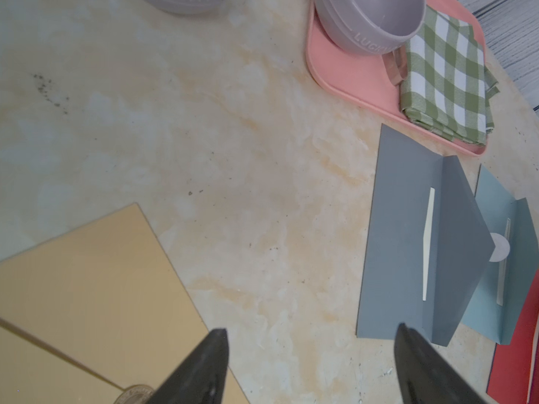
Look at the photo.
remaining TCP advance to the envelope @ <72, 323> (centimetres): 3.9
TCP lateral offset to the envelope @ <72, 323> (centimetres; count right as positive): -14.2
